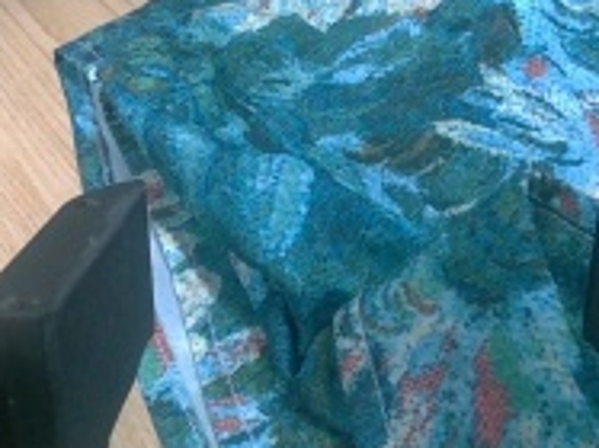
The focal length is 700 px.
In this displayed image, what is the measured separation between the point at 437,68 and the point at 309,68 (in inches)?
1.28

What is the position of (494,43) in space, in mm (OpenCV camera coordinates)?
(46, -43, 161)

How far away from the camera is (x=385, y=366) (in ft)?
0.41

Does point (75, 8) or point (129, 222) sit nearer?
point (129, 222)

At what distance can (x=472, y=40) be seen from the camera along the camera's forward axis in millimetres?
163

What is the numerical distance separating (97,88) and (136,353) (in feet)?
0.34

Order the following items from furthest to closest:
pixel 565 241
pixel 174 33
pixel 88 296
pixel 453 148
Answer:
pixel 174 33 → pixel 453 148 → pixel 565 241 → pixel 88 296

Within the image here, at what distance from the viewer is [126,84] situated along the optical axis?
17.4 centimetres

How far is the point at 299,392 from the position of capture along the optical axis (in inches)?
5.15

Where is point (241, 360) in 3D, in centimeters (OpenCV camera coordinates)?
(-1.1, 2.6, 13.7)

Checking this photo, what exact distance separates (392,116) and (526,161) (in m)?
0.03

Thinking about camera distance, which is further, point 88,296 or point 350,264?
point 350,264

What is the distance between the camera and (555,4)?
0.17m

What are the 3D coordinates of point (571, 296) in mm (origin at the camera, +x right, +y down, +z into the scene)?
(41, 11, 105)

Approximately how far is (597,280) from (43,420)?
73 millimetres

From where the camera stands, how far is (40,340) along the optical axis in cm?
6.9

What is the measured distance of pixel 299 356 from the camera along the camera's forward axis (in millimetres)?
133

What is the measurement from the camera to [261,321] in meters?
0.14

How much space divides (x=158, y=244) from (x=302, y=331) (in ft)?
0.13

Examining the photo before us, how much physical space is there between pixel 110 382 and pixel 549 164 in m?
0.10

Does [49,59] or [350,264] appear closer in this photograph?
[350,264]

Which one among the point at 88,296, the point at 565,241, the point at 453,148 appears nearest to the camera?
the point at 88,296

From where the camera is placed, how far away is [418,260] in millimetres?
136
